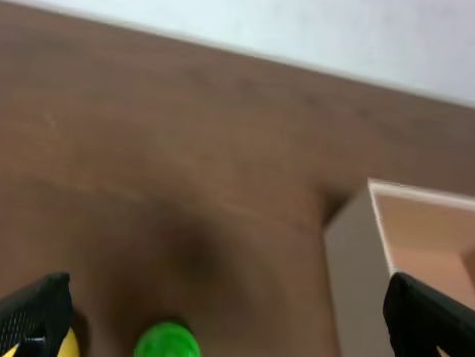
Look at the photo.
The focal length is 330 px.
Relative to the end effector, the green toy @ (167, 341) falls on the left.
Along where the gripper points, the separation between its tips and the green toy @ (167, 341) is 4 inches.
